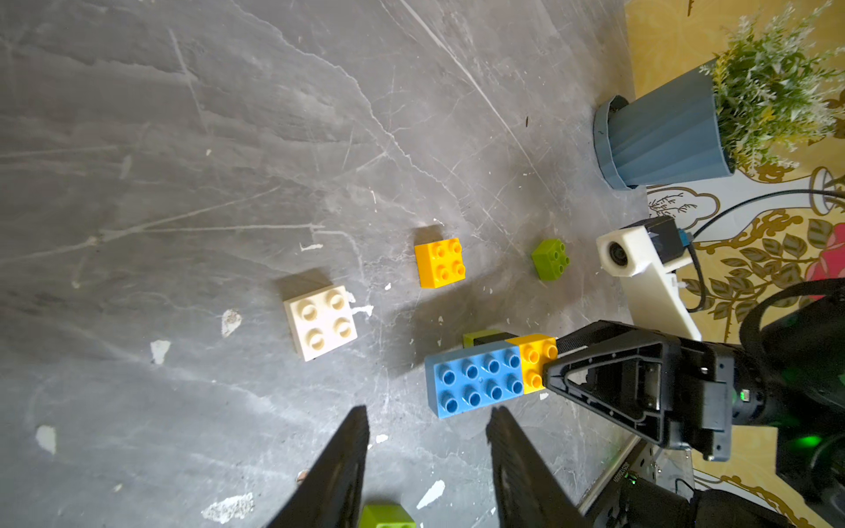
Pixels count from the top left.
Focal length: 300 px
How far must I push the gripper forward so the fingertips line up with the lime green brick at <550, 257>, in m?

0.211 m

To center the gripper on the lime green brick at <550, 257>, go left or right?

right

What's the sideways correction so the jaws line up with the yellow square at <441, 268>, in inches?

right 0.5 in

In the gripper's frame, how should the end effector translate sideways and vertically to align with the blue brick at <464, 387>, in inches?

right 1.0 in, down 2.4 in

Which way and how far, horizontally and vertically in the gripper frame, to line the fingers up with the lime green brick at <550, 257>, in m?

right 0.131 m, down 0.050 m

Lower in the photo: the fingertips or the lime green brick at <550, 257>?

the fingertips

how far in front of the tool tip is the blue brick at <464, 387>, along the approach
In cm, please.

6.7 cm

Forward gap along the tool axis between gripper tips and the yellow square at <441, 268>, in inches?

5.0 in

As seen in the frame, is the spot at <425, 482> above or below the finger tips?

below

